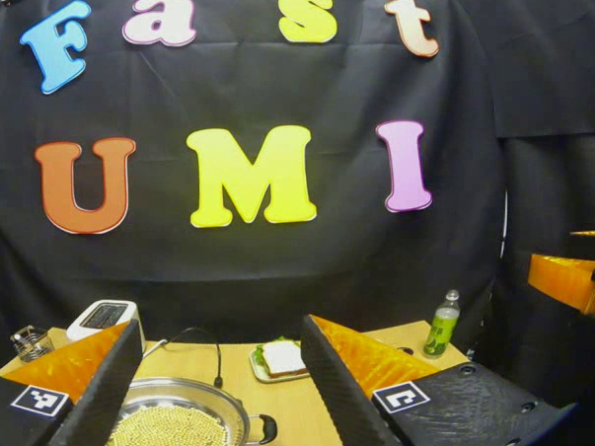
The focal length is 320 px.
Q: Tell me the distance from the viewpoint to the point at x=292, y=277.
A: About 87.0 cm
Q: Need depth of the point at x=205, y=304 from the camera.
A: About 82.2 cm
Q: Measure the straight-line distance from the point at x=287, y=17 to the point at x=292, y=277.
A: About 88.4 cm
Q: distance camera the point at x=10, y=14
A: About 49.0 cm
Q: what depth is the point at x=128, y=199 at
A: About 73.6 cm
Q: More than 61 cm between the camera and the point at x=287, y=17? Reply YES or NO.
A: YES
